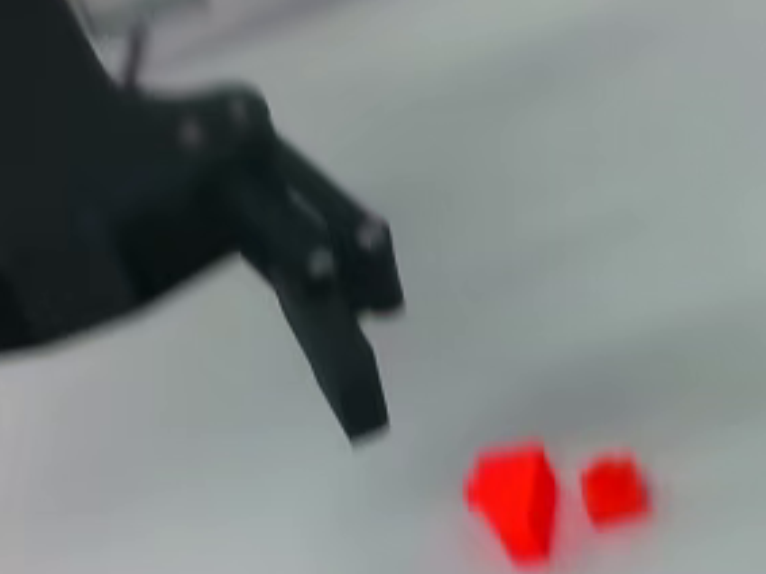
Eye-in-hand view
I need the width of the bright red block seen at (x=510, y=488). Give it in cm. 2.3 cm
